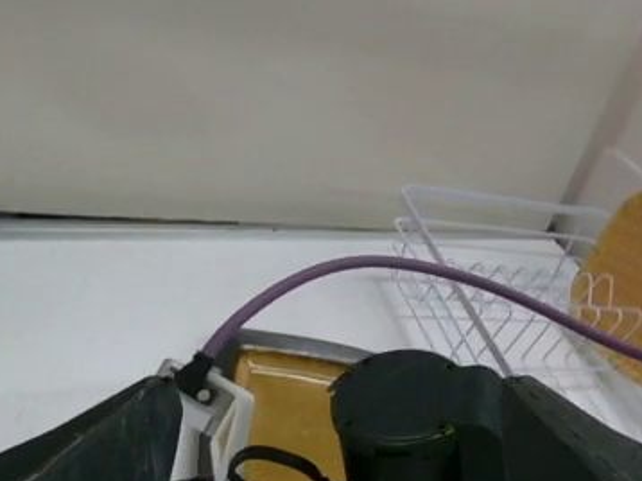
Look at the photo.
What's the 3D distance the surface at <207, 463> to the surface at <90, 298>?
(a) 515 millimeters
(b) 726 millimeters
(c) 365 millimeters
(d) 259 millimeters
c
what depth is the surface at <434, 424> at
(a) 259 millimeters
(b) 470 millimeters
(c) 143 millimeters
a
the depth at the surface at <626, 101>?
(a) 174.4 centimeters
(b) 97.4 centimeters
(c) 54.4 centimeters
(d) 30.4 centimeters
b
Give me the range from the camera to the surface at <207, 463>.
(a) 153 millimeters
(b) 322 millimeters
b
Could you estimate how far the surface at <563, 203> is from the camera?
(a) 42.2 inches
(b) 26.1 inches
a
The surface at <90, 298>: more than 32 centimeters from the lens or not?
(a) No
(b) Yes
b
